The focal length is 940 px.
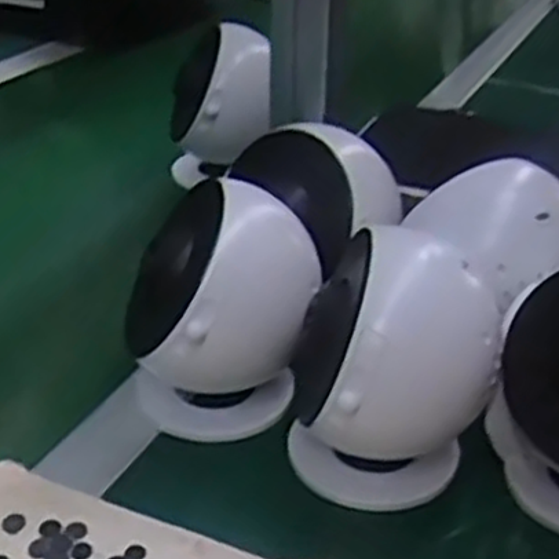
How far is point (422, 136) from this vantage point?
721mm

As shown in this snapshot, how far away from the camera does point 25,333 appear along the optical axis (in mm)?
1585

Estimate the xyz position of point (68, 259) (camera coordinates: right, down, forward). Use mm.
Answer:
(-339, -32, 1518)

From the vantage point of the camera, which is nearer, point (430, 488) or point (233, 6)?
point (430, 488)

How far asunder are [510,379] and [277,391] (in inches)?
5.42

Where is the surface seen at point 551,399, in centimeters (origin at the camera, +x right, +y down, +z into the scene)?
(11.9, 5.3, 40.4)

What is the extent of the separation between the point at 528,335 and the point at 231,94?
357mm

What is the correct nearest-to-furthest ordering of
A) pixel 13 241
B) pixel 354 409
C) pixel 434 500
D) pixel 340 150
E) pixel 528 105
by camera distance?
pixel 354 409
pixel 434 500
pixel 340 150
pixel 528 105
pixel 13 241

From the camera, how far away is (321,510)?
45.0cm

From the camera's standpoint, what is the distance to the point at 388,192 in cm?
55.0

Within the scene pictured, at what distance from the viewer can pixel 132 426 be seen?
49.7 centimetres

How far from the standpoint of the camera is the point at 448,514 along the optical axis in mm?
439

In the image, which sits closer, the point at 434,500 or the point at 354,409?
the point at 354,409

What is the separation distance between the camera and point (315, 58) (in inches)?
23.56

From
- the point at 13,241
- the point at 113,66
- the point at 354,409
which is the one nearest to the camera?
the point at 354,409

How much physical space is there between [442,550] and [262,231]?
0.173 metres

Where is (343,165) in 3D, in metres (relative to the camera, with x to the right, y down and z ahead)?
(0.036, -0.064, 0.527)

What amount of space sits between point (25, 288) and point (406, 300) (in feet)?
4.041

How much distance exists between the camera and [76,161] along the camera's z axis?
4.639ft

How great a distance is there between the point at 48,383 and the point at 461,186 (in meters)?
1.271

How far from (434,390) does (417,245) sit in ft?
0.219

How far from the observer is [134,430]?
1.627ft

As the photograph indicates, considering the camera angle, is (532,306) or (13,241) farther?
(13,241)
